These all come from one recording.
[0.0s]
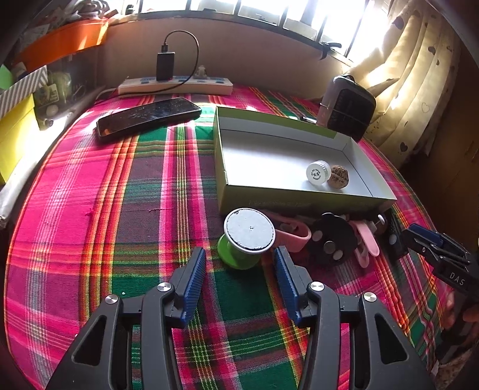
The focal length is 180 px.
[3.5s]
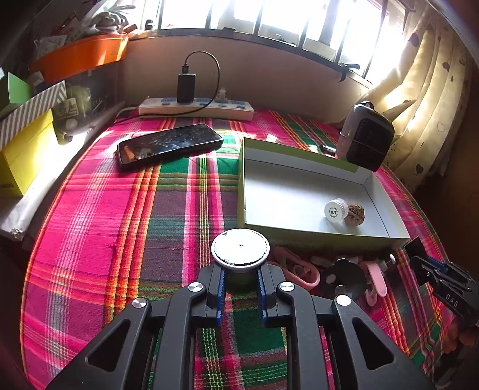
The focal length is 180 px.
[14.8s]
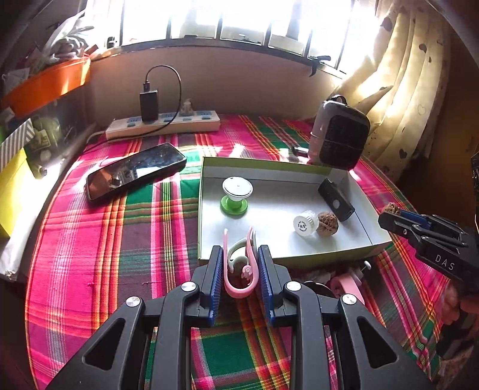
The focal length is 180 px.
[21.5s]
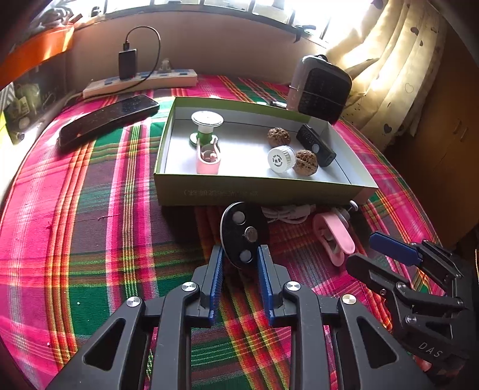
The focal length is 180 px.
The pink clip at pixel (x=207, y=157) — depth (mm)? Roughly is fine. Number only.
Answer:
169
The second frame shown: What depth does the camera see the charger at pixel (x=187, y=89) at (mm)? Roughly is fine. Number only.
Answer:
328
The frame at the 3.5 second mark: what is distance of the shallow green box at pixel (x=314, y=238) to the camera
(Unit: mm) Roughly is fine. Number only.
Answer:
153
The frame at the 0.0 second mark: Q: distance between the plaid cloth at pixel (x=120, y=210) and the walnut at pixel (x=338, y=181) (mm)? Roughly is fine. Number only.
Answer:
236
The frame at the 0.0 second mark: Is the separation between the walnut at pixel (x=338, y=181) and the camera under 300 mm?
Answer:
yes
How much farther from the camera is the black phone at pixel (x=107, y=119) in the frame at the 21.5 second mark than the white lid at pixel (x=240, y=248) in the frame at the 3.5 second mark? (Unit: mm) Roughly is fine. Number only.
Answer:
79
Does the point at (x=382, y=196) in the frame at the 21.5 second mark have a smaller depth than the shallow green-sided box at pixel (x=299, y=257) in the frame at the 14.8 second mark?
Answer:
no
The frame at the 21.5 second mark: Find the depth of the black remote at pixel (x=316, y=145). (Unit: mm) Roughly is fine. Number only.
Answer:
227
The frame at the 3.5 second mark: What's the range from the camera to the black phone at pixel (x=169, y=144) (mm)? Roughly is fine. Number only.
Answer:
245
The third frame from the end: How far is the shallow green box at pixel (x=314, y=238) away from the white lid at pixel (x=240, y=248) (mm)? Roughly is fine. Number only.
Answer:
82
